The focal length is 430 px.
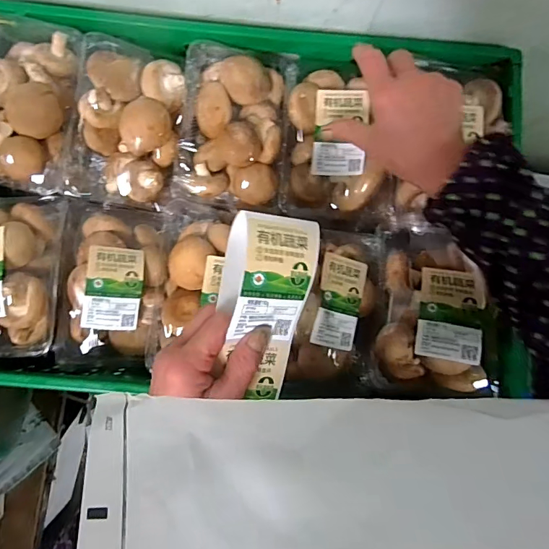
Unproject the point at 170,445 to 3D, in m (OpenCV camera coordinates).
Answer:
(-0.034, 0.055, 0.138)

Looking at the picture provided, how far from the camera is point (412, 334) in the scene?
42.6 cm

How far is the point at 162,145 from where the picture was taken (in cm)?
44.2

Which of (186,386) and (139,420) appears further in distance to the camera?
(186,386)

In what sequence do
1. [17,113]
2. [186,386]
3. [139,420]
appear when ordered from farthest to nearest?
[17,113] → [186,386] → [139,420]

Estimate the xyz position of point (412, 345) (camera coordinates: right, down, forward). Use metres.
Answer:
(0.132, 0.068, 0.428)

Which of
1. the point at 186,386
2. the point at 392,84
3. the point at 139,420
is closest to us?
the point at 139,420

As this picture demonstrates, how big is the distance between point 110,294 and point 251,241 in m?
0.202

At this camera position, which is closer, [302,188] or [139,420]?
[139,420]

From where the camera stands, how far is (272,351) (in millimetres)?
326

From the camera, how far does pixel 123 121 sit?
42.5 centimetres

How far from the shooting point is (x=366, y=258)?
0.462 m

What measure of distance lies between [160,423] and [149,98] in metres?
0.381

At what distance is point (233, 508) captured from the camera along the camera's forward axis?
12.4 cm

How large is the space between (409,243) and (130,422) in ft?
1.331

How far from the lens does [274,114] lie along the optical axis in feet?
1.551

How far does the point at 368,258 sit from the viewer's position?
462 mm

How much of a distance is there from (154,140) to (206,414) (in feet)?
1.147

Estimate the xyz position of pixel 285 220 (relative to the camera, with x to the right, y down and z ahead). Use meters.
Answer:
(0.008, -0.039, 0.308)

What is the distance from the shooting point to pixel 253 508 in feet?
0.411

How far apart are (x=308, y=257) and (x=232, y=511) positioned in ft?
0.680

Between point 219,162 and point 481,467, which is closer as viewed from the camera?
point 481,467
